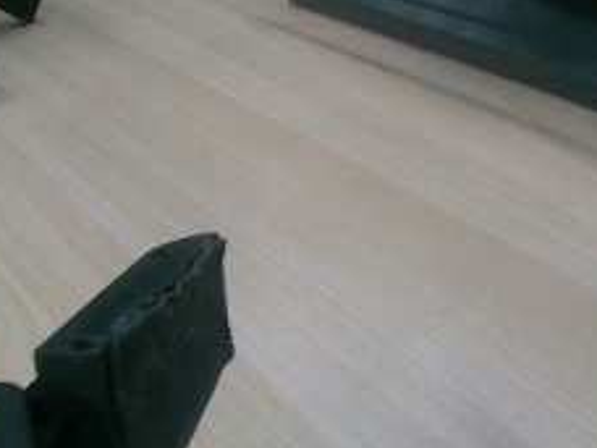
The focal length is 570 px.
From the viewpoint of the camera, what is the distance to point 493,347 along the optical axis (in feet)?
0.499

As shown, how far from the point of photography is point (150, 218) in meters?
0.220

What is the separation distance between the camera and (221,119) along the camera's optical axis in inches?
10.15

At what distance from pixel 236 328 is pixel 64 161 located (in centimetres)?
12.8

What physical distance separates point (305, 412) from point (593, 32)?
7.25 inches

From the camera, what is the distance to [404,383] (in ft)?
0.496

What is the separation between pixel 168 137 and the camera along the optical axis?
0.256m

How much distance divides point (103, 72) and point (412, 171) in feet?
0.601

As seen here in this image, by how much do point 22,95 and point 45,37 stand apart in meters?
0.066

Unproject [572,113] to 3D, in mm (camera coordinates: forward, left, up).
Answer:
(213, -109, 44)

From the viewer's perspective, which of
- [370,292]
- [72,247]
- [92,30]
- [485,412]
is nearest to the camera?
[485,412]

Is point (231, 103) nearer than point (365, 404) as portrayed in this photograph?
No

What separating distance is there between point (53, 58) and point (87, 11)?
0.192 feet

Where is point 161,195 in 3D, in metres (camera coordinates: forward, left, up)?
(0.228, 0.051, 0.011)

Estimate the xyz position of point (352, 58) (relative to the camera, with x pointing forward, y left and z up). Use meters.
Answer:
(0.273, -0.027, 0.079)

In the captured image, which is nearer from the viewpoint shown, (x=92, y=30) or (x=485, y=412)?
(x=485, y=412)

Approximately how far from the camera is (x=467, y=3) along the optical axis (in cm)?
25.2

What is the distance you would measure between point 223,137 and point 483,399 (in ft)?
0.508

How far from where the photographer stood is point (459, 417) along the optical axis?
5.56 inches

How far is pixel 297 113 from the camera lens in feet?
0.819

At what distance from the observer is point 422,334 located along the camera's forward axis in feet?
0.526

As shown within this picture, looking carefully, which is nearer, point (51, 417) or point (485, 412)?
point (51, 417)

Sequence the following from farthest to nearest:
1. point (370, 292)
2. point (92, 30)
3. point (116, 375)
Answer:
1. point (92, 30)
2. point (370, 292)
3. point (116, 375)
